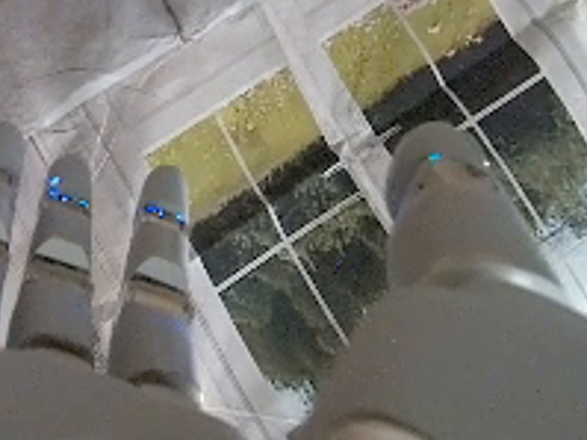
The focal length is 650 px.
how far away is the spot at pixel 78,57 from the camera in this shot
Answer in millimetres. 528 mm
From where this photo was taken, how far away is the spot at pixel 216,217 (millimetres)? 577 mm
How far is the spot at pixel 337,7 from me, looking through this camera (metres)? 0.626 m
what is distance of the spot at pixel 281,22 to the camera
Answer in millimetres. 605 mm
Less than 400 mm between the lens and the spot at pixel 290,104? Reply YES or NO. NO
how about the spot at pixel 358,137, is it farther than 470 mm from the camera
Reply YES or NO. YES
